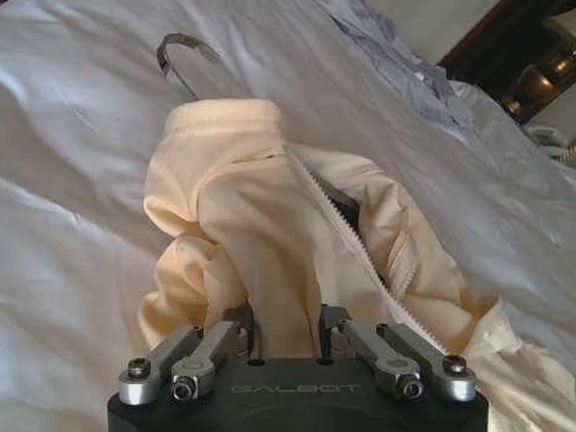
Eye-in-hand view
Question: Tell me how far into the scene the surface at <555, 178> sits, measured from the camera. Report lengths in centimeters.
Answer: The depth of the surface at <555, 178> is 147.8 centimeters.

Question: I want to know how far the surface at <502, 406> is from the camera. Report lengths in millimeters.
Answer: Looking through the camera, the surface at <502, 406> is about 415 millimeters away.

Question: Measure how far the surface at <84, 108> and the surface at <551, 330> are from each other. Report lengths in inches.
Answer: The real-world distance between the surface at <84, 108> and the surface at <551, 330> is approximately 26.0 inches.

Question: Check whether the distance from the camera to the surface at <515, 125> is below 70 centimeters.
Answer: No

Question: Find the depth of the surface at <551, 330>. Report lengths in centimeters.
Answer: In camera coordinates, the surface at <551, 330> has a depth of 67.6 centimeters.

